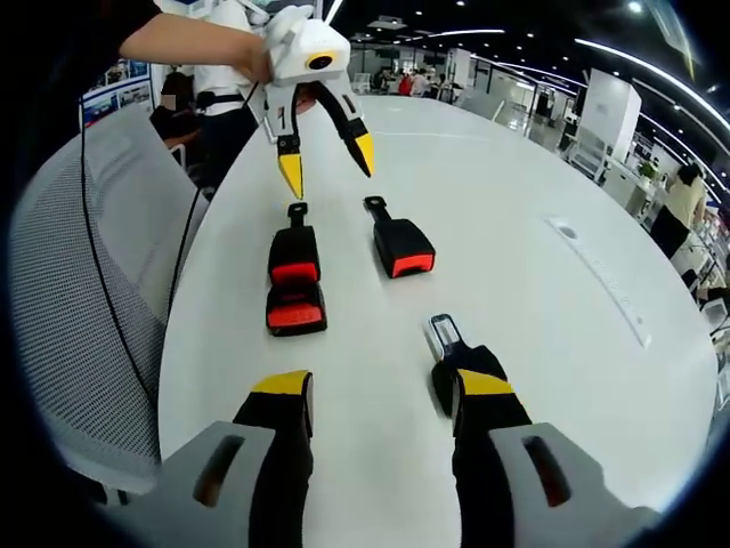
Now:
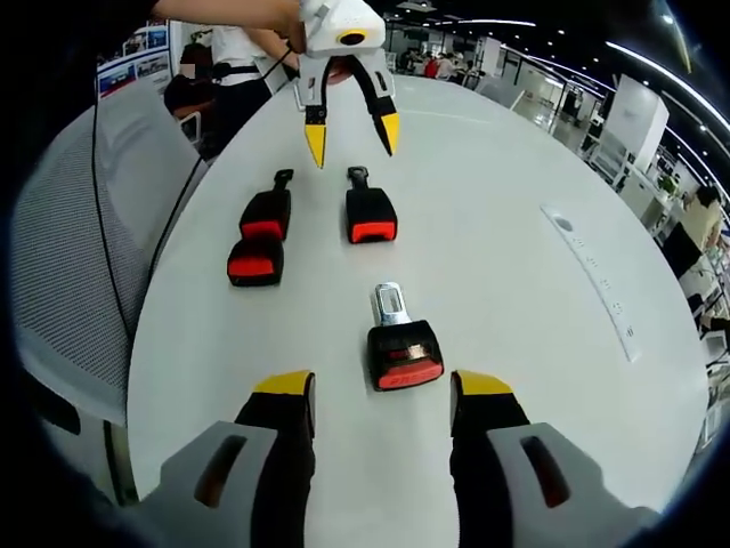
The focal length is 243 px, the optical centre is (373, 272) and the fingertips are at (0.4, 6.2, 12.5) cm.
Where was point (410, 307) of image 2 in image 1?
[465, 335]
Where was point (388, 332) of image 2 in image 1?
[453, 364]
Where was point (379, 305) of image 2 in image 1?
[437, 339]
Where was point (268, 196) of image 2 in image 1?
[292, 235]
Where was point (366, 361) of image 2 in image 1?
[434, 394]
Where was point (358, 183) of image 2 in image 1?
[381, 214]
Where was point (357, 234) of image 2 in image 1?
[397, 269]
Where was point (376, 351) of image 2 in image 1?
[447, 384]
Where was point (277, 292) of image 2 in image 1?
[325, 338]
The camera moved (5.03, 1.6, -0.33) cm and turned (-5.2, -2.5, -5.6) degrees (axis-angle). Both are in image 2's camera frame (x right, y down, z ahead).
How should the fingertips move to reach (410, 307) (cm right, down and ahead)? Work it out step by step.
Match in image 1: (465, 335)
Lens distortion: too large to triangulate
Depth by eye ≈ 20.7 cm
Right of the camera = (x − centre x) × depth ÷ focal length = (410 − 373) × 20.7 ÷ 243 = 3.2 cm
Down from the camera = (y − centre y) × depth ÷ focal length = (307 − 272) × 20.7 ÷ 243 = 3.0 cm
From the fingertips = (right, down, depth) − fingertips = (3.2, 3.0, 20.7) − (0.4, 6.2, 12.5) = (2.8, -3.2, 8.2) cm
Would the fingertips close on that exact spot? no
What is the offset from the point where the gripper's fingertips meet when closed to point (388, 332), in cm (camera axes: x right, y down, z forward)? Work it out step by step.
Match in image 1: (453, 364)
Lens distortion: too large to triangulate
Depth by eye ≈ 16.7 cm
Right of the camera = (x − centre x) × depth ÷ focal length = (388 − 373) × 16.7 ÷ 243 = 1.0 cm
Down from the camera = (y − centre y) × depth ÷ focal length = (332 − 272) × 16.7 ÷ 243 = 4.1 cm
From the fingertips = (right, down, depth) − fingertips = (1.0, 4.1, 16.7) − (0.4, 6.2, 12.5) = (0.6, -2.1, 4.2) cm
Would the fingertips close on that exact spot? no
